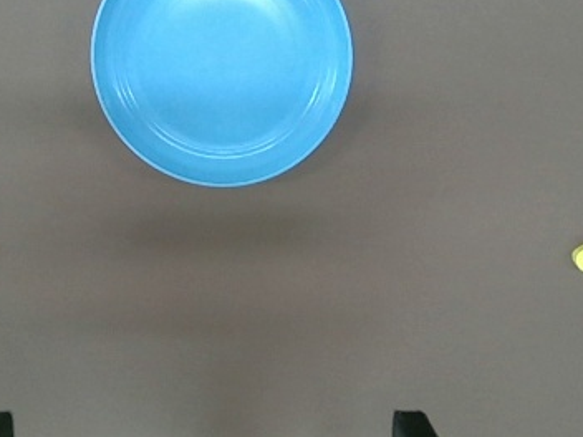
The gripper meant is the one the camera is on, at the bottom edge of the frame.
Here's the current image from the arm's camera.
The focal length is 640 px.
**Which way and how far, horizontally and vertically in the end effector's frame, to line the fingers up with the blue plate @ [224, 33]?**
You'd move 6 millimetres to the left and 148 millimetres up.

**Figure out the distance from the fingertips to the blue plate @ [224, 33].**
Around 377 millimetres, I'd say.

